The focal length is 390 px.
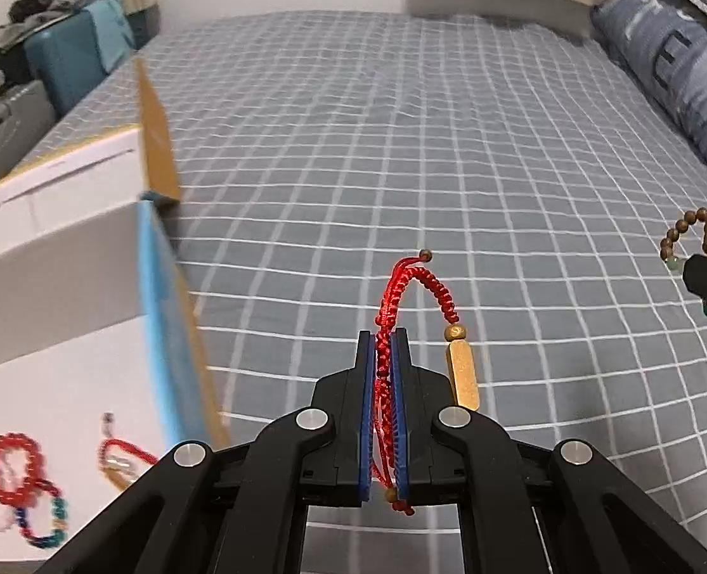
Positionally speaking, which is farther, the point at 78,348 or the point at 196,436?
the point at 78,348

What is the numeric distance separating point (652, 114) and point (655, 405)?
31.20 inches

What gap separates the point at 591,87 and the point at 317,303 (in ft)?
2.790

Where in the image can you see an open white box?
(35,375)

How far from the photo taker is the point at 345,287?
1.167ft

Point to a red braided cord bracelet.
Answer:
[437, 282]

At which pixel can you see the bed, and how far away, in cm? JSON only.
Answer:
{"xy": [447, 140], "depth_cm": 54.9}

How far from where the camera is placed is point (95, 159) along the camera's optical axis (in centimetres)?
41.5

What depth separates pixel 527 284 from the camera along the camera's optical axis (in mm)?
348

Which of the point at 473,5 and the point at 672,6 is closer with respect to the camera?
the point at 672,6

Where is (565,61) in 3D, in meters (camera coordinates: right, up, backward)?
(0.541, 0.572, -0.769)

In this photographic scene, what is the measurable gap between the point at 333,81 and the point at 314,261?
0.522 meters

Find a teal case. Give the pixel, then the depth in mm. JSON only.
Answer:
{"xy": [73, 54], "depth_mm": 708}

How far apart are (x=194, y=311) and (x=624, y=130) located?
2.634ft

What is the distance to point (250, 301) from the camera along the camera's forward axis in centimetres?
34.5

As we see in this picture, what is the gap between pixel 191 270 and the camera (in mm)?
371

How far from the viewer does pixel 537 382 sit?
0.281 meters

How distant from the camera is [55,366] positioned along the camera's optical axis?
0.291 m

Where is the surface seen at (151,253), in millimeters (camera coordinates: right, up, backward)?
(-130, 19, -225)

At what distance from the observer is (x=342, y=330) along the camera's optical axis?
32.4cm

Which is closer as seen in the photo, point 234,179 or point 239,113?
point 234,179
